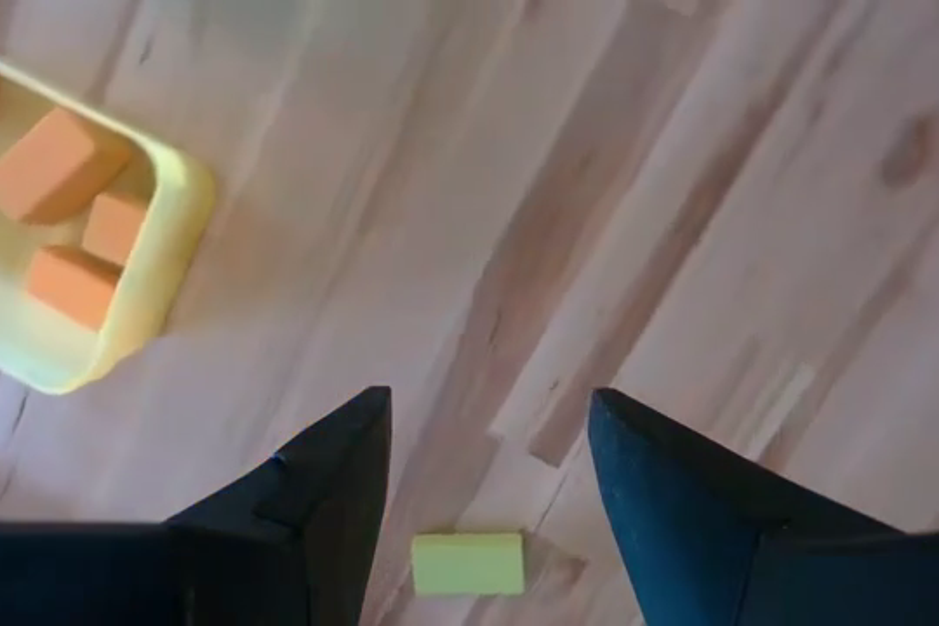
(1) In this camera frame, is the light green block at [466, 564] above or below where the gripper is pointing, i.e. should it move up or down?
Solution: Down.
(2) How would you describe where the orange block at [46, 179] is, relative to the fingers, on all three gripper axes?
Solution: Left by 208 mm, up by 26 mm and forward by 182 mm.
(3) i need the depth for the light green block at [466, 564]
Solution: 313 mm.
